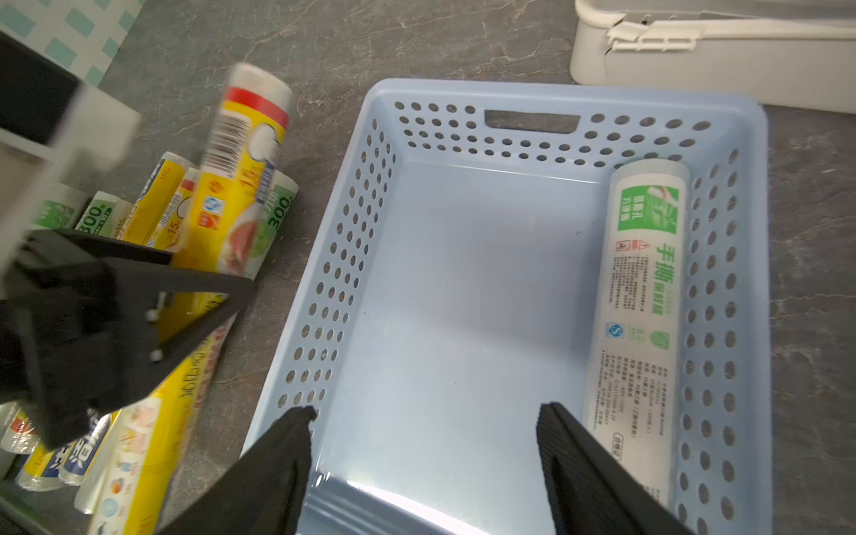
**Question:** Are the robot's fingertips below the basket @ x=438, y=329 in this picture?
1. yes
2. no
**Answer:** 1.

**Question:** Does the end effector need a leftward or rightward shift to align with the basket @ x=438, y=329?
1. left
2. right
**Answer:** 2.

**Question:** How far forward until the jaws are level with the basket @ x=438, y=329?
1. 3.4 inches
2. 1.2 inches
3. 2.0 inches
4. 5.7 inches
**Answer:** 4.

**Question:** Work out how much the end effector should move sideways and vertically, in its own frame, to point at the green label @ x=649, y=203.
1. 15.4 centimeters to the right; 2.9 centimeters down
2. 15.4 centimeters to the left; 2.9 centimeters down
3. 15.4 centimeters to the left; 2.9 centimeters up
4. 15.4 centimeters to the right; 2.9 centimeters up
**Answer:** 4.

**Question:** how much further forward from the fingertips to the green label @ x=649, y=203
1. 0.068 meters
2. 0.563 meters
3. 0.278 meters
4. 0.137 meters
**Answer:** 4.

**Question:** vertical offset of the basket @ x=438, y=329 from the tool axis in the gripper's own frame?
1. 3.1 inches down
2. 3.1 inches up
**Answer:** 1.

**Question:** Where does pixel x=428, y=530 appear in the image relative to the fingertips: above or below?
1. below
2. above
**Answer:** 1.

